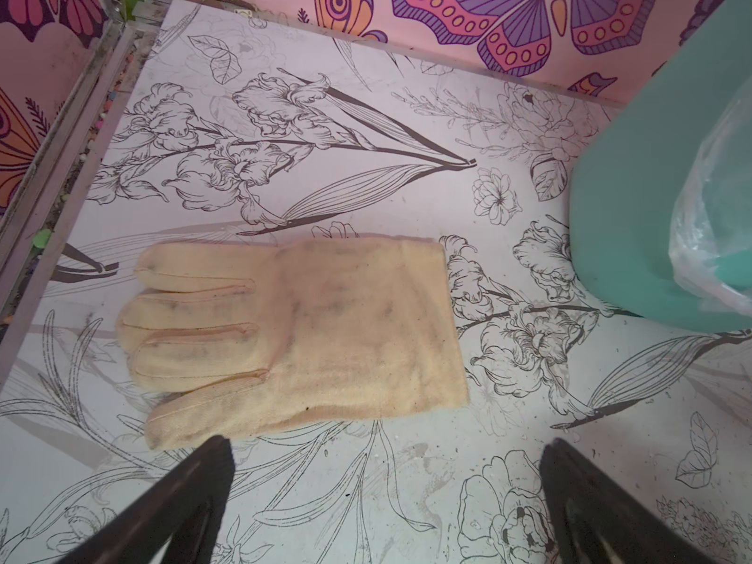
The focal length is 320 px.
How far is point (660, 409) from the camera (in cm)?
28.8
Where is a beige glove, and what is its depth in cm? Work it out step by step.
Pixel: (301, 333)
Endpoints: (128, 352), (449, 305)
Size in pixels = sqrt((449 - 128)^2 + (352 - 305)^2) = 324 px
Real size ≈ 23.1 cm
Depth = focal length * real size / size in pixels = 320 * 23.1 / 324 = 22.8 cm
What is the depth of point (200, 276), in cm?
23.6
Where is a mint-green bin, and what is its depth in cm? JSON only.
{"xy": [649, 149], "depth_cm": 24.6}
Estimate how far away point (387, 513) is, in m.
0.218
